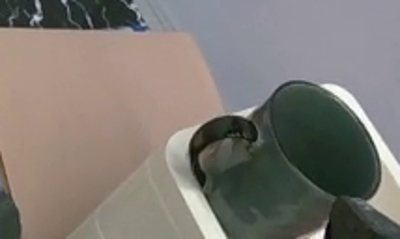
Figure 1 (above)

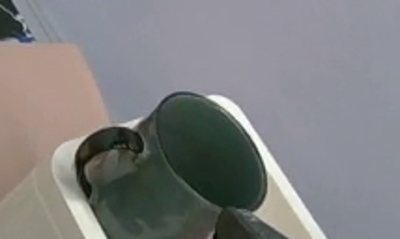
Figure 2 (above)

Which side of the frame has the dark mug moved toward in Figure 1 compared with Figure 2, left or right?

Right.

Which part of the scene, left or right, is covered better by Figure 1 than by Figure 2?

Left.

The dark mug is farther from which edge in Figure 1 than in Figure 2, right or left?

Left.

